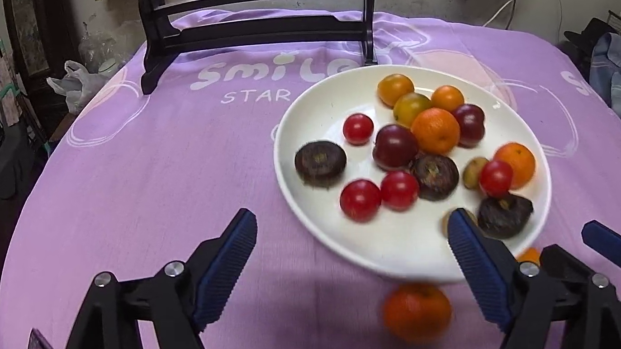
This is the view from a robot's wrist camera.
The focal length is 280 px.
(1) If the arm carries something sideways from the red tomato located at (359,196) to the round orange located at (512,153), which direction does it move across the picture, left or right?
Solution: right
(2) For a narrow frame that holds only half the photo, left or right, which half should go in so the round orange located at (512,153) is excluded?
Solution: left
